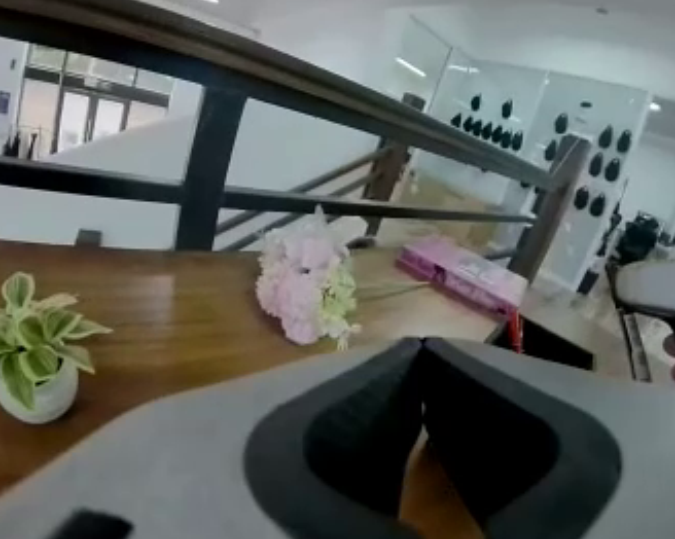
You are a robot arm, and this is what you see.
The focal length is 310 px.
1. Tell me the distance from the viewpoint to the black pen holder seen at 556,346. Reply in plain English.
Depth: 0.23 m.
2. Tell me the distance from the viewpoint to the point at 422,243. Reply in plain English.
Depth: 0.61 m.
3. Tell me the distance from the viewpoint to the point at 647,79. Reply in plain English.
Depth: 1.80 m.
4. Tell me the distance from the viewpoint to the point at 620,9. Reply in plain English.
Depth: 0.88 m.
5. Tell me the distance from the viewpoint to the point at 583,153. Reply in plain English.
Depth: 1.21 m.
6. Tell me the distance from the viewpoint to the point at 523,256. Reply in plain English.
Depth: 1.37 m.
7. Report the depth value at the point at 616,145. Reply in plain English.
2.26 m.
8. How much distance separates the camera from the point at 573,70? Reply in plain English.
Depth: 2.41 m.
